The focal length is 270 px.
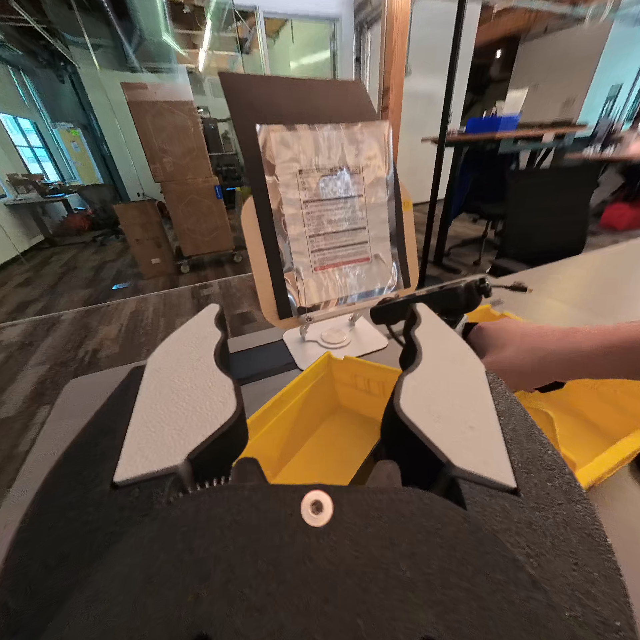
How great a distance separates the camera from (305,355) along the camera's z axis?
0.61m

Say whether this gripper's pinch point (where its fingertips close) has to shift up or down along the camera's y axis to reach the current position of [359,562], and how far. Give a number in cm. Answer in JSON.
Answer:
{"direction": "down", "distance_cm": 4.7}

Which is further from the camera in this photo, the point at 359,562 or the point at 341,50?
the point at 341,50

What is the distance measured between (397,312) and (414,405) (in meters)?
0.25

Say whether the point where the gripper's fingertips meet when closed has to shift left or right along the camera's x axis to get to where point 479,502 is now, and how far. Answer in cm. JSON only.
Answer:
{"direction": "right", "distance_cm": 3.3}

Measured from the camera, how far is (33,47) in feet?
13.51

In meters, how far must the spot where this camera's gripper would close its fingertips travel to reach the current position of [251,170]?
0.39

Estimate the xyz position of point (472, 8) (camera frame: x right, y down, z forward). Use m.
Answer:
(2.382, -4.854, 4.184)

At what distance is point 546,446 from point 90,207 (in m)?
5.56

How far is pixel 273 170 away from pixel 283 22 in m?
4.49

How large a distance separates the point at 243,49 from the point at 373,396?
16.444 feet

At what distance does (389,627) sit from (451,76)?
2.33 metres

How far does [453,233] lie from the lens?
3.78 metres

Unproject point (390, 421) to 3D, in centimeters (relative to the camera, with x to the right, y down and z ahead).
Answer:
(2.0, 2.9, 7.6)

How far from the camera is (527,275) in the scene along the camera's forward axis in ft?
3.27

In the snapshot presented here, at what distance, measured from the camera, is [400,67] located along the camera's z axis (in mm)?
2469

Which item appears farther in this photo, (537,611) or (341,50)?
(341,50)

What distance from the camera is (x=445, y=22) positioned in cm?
412.0

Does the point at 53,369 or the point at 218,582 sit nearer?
the point at 218,582

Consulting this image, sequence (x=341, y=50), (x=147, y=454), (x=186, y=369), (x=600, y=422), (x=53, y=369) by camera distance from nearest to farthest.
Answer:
(x=147, y=454) < (x=186, y=369) < (x=600, y=422) < (x=53, y=369) < (x=341, y=50)

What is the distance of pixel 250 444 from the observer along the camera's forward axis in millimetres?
328

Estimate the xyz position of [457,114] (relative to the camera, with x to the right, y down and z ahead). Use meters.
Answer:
(2.517, -3.765, 4.927)

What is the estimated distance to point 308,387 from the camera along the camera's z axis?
0.40m

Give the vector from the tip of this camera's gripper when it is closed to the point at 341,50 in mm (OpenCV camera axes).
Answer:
(273, -3344, 3197)

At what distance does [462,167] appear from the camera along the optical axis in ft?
8.99

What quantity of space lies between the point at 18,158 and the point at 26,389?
5.57m

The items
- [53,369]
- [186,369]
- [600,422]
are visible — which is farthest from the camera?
[53,369]
